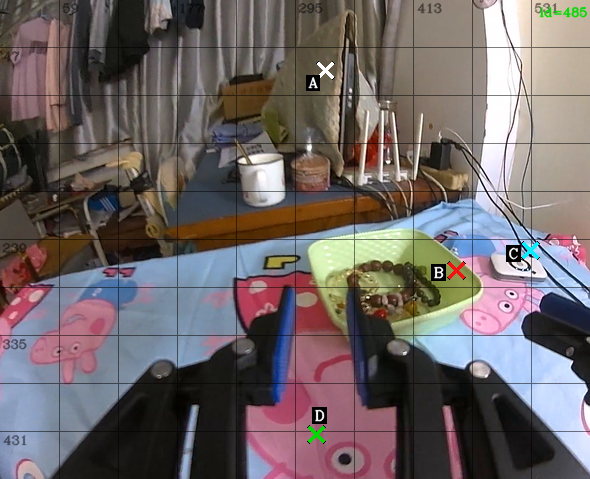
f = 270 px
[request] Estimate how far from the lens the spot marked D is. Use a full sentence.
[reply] The distance from the camera to the spot marked D is 17.6 centimeters.
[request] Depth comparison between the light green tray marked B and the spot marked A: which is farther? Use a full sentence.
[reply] Between the light green tray marked B and the spot marked A, the one lying at greater depth is the spot marked A.
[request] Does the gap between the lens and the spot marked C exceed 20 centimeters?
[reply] yes
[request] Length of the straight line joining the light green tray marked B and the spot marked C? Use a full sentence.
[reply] A string stretched from the light green tray marked B to the spot marked C would measure 24.1 centimeters.
